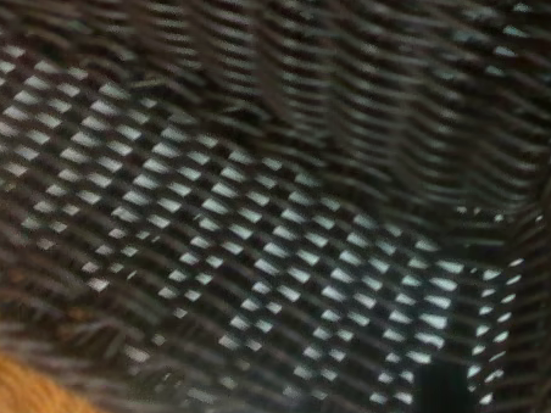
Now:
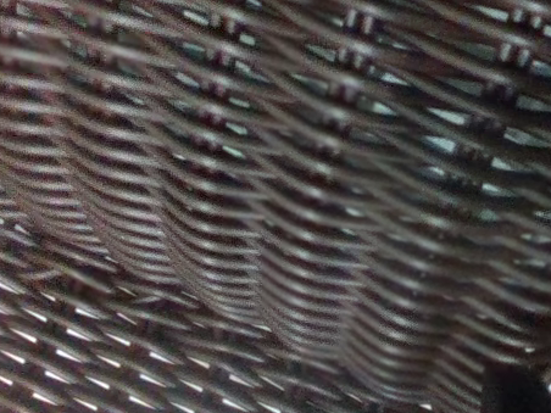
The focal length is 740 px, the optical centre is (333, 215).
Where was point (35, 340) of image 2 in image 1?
[89, 141]
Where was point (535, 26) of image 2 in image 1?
out of view
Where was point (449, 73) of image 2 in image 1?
out of view
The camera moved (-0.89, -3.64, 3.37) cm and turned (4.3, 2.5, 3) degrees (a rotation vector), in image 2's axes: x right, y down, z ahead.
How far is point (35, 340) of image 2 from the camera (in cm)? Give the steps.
In image 1: (89, 141)
Lens distortion: small
With the camera's turn undone = (89, 141) rotated by (-4.3, -2.5, -3) degrees = (52, 210)
Shift in y = 210 - 340 = -130 px
Pixels from centre = 210 - 215 = -5 px
Depth = (focal length * move down - pixels from centre * move ahead) / shift = (740 * (-3.64) - (-5) * 3.37) / (-130) = (-2693.6 - (-16.85)) / (-130) = -2676.75 / (-130) = 20.6 cm
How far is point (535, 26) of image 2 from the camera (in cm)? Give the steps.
In image 1: out of view, so can't triangulate
Depth: about 13.1 cm
